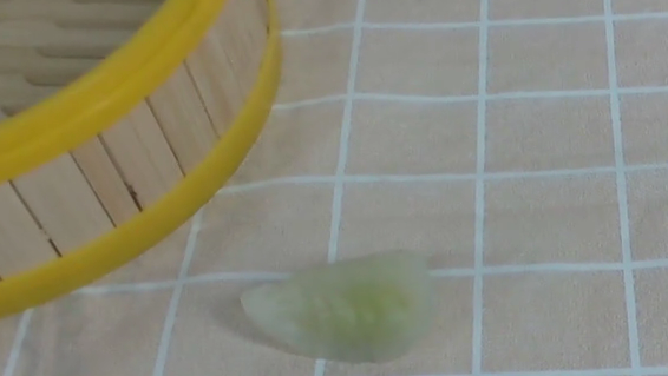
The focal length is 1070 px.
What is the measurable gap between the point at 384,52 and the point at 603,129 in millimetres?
96

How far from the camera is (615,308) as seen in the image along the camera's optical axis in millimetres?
330

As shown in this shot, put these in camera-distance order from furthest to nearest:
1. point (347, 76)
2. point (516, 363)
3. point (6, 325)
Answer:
1. point (347, 76)
2. point (6, 325)
3. point (516, 363)

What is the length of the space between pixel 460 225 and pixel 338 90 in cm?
8.5

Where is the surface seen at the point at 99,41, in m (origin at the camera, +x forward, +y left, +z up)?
(0.406, 0.082, 0.051)

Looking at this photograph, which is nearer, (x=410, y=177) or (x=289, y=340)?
(x=289, y=340)

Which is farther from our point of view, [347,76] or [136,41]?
[347,76]

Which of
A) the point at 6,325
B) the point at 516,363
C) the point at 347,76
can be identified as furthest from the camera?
the point at 347,76

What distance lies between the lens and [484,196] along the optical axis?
37.1 centimetres

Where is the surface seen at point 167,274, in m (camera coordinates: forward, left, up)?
(0.375, 0.056, -0.030)

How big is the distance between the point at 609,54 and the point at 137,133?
0.18 metres

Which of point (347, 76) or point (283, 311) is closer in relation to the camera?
point (283, 311)

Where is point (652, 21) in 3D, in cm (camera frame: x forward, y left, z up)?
(41.3, -12.4, 6.6)

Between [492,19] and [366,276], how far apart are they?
0.15m

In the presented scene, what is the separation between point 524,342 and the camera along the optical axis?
1.078 ft

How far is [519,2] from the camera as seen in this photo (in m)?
0.43

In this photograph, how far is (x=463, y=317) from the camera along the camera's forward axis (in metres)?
0.34

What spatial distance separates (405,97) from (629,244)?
0.11 meters

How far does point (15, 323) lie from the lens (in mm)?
373

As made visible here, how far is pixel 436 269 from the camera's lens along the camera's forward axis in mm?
355

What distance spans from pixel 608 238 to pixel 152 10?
186 millimetres

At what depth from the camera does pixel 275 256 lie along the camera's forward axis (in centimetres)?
37.1

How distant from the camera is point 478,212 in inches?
14.45
